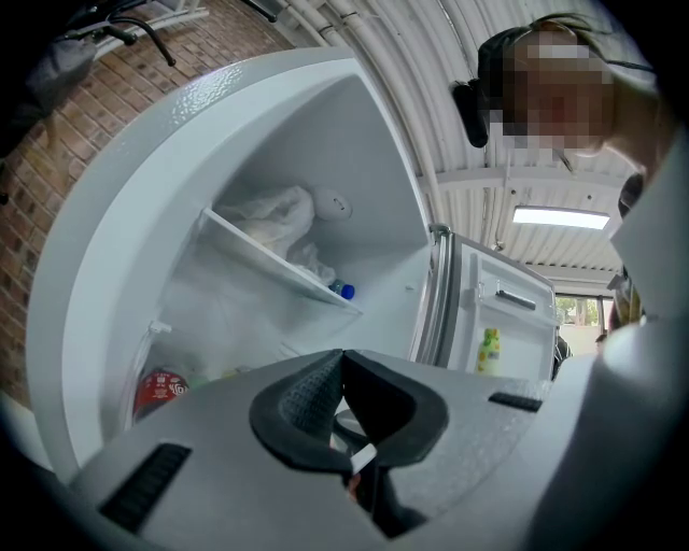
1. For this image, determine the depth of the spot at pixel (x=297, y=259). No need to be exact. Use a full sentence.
The camera is separated from the spot at pixel (x=297, y=259) by 0.39 metres.
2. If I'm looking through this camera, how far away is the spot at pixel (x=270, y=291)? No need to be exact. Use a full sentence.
Measured from the camera, the spot at pixel (x=270, y=291) is 0.52 metres away.
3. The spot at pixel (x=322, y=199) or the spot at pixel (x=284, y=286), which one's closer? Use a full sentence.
From the camera's viewpoint, the closer of the spot at pixel (x=284, y=286) and the spot at pixel (x=322, y=199) is the spot at pixel (x=322, y=199).
